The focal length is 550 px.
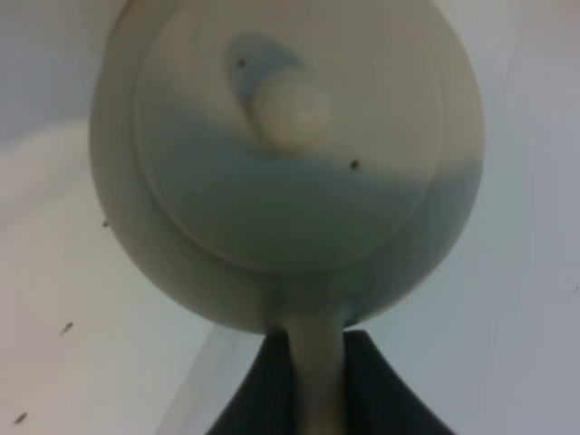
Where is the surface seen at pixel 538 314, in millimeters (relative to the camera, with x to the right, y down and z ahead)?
(203, 79, 459)

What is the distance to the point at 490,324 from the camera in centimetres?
47.1

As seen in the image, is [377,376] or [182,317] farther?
[182,317]

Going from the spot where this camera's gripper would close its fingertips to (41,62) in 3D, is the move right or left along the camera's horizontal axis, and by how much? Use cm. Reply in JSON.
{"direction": "left", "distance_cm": 9.2}

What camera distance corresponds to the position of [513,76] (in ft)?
1.26

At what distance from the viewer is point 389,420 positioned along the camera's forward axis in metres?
0.08

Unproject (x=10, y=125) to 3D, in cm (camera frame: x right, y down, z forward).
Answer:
(-10.3, -3.4, 20.4)

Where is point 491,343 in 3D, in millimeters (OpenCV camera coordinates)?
(171, 107, 478)

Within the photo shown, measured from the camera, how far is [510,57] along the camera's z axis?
380 mm

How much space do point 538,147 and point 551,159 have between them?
13 mm

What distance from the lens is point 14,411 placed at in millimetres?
323

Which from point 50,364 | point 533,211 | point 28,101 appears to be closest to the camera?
point 28,101

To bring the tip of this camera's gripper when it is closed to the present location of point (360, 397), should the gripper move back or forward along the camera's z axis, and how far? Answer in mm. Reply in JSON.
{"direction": "back", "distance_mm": 30}

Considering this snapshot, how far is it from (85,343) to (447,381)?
1.048 ft

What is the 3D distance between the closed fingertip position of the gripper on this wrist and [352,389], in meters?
0.03

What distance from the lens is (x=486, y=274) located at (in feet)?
1.48

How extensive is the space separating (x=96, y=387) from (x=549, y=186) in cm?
35.9

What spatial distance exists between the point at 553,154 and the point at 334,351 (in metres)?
0.36

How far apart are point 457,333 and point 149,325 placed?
0.26 m

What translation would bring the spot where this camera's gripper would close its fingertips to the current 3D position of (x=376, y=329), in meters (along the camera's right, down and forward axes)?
(0.070, 0.066, 0.357)

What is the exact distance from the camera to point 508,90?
0.39m

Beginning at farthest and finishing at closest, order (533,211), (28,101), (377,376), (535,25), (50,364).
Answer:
(533,211)
(535,25)
(50,364)
(28,101)
(377,376)

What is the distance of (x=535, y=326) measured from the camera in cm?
46.4

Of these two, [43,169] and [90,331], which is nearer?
[43,169]

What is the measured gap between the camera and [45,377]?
0.33 metres

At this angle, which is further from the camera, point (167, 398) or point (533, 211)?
point (167, 398)

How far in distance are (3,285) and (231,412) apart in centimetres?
20.4
